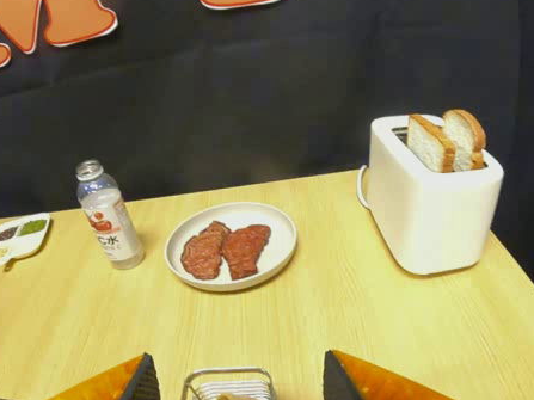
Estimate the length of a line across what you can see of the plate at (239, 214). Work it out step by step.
True size: about 20.2 cm
Edges: (165, 246), (294, 246)
Size in pixels = 294 - 165 = 129 px
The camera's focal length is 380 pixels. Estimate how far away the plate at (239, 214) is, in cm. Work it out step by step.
Depth = focal length * true size / size in pixels = 380 * 20.2 / 129 = 59.5 cm
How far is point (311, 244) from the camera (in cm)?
55.8
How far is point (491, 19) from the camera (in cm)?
55.0
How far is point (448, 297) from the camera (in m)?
0.396
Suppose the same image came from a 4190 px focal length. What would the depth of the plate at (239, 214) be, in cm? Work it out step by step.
Depth = focal length * true size / size in pixels = 4190 * 20.2 / 129 = 656.1 cm
